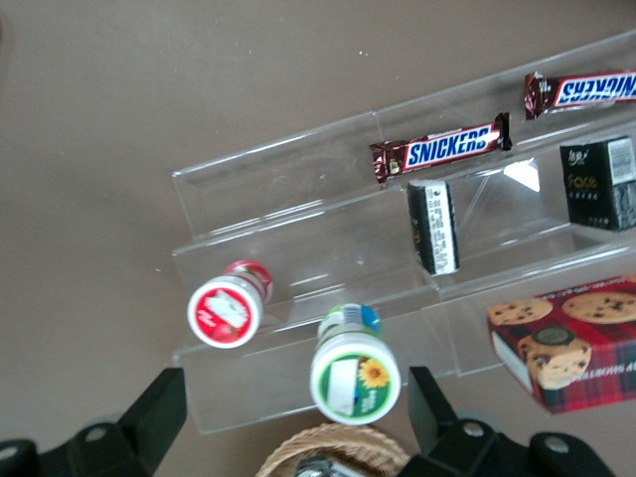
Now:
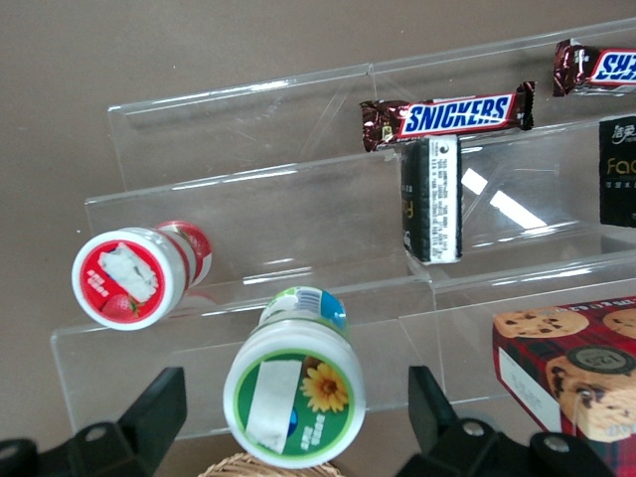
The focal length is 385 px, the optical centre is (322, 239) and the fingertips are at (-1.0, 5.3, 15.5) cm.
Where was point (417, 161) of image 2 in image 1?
[418, 203]
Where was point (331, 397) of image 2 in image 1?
[378, 378]
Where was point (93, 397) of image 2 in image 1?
[209, 395]
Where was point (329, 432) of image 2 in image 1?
[379, 400]
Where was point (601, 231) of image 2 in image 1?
[571, 229]
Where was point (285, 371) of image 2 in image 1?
[347, 366]
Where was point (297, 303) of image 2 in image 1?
[345, 318]
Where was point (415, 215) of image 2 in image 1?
[422, 240]
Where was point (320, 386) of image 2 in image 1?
[370, 372]
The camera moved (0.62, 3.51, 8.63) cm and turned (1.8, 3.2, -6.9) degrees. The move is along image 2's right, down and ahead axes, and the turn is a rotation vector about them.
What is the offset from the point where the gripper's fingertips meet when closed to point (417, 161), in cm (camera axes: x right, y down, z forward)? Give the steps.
Match in image 1: (418, 203)
Lens distortion: small
Without the rotation = (418, 203) rotated by (-1.8, -3.2, 6.9) degrees = (398, 226)
Parallax in y = 226 - 161 = 65 px
Pixels from centre = 226 - 239 = -13 px
Depth = (focal length * move down - pixels from centre * move ahead) / parallax = (385 * 3.51 - (-13) * 8.63) / 65 = (1351.35 - (-112.19)) / 65 = 1463.54 / 65 = 22.5 cm
Right of the camera = (x - centre x) * depth / focal length = (417 - 322) * 22.5 / 385 = 5.6 cm
Down from the camera = (y - centre y) * depth / focal length = (161 - 239) * 22.5 / 385 = -4.6 cm
From the fingertips = (right, down, depth) - fingertips = (5.6, -4.6, 22.5) - (-1.0, 5.3, 15.5) = (6.6, -9.9, 7.0) cm
Would closing now pinch that exact spot? no
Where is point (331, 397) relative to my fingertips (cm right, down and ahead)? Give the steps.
Match in image 1: (378, 378)
Lens distortion: small
Without the rotation = (378, 378) rotated by (-1.8, -3.2, 6.9) degrees = (339, 396)
Parallax in x = 339 - 331 = 8 px, too small to triangulate
Estimated depth ~ 14.2 cm
Right of the camera = (x - centre x) * depth / focal length = (331 - 322) * 14.2 / 385 = 0.3 cm
Down from the camera = (y - centre y) * depth / focal length = (397 - 239) * 14.2 / 385 = 5.8 cm
From the fingertips = (right, down, depth) - fingertips = (0.3, 5.8, 14.2) - (-1.0, 5.3, 15.5) = (1.3, 0.5, -1.3) cm
Would closing now pinch that exact spot? yes
